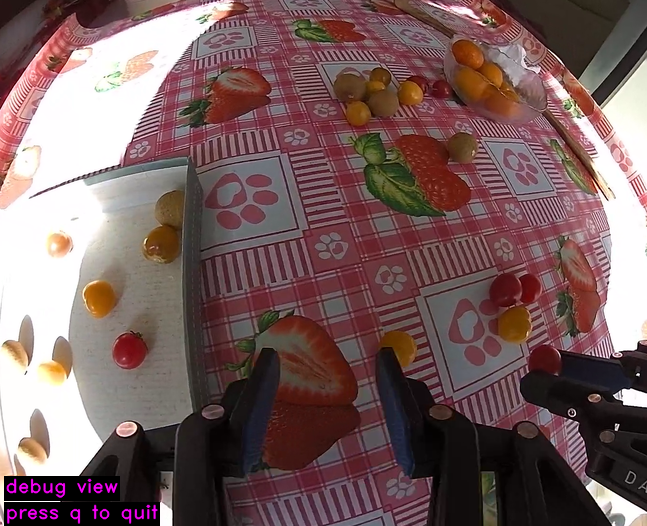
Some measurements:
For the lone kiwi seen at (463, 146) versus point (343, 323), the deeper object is the lone kiwi seen at (463, 146).
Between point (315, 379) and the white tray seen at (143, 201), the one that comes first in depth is point (315, 379).
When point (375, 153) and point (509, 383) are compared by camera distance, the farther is point (375, 153).
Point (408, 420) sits 7.0cm from the camera.
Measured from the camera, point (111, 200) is 16.6cm away.
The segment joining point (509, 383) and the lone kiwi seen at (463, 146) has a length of 17.5cm.
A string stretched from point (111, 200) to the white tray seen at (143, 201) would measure 2.6cm.
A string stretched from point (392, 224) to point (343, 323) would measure 7.2cm.
